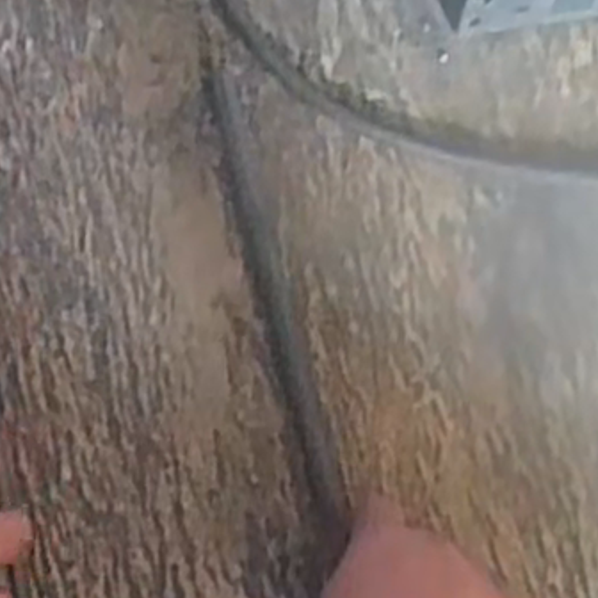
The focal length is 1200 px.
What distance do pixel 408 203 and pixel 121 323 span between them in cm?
14.6

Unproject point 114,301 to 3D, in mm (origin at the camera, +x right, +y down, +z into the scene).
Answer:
(-85, 1, 551)

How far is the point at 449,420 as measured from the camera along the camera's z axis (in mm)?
559

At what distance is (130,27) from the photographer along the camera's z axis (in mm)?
574

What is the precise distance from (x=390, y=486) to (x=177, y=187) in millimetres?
171

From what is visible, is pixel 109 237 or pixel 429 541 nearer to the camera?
pixel 429 541

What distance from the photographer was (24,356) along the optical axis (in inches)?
21.24

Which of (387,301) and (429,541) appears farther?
(387,301)

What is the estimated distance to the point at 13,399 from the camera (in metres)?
0.535

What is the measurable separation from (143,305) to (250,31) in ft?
0.460

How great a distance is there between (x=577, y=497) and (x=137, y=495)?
20.5cm

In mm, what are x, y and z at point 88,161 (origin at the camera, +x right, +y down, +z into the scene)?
(-97, -63, 560)

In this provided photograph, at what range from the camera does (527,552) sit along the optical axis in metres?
0.550

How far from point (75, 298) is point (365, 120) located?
161 millimetres

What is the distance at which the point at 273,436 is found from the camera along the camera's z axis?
0.547 metres

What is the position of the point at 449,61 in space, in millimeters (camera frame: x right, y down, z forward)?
(72, -113, 593)

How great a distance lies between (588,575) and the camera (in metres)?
0.552

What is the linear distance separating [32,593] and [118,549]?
0.042m

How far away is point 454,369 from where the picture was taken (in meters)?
0.564

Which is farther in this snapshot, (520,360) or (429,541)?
(520,360)

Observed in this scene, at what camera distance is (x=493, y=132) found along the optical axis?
1.932 ft
